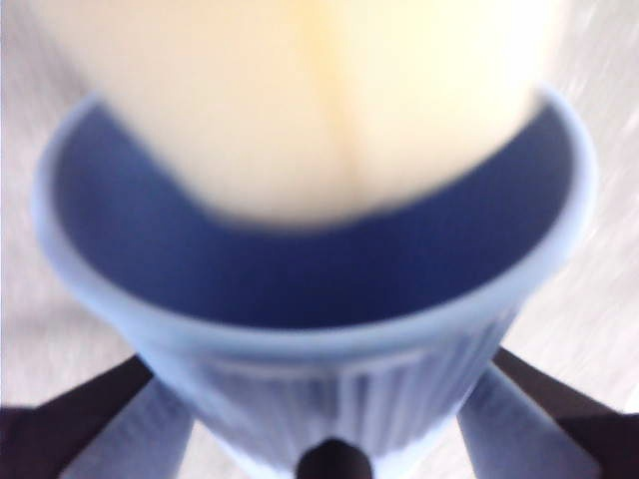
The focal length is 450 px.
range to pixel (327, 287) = 0.137 m
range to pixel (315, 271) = 0.133 m
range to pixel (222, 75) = 0.101 m
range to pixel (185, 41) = 0.101 m
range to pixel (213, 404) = 0.075 m
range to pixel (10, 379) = 0.149 m
